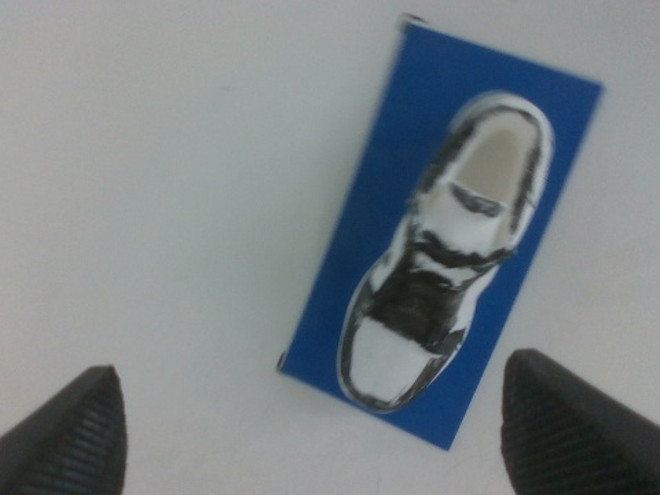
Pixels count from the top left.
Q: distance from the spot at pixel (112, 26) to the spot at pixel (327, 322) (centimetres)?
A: Roughly 21 centimetres in a straight line.
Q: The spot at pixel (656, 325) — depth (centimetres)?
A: Depth: 31 centimetres.
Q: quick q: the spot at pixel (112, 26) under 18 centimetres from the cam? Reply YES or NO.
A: NO.
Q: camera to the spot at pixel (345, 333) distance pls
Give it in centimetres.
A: It's 31 centimetres away.
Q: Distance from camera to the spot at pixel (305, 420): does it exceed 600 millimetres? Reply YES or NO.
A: NO.
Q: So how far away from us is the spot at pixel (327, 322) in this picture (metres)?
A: 0.33 metres, roughly.
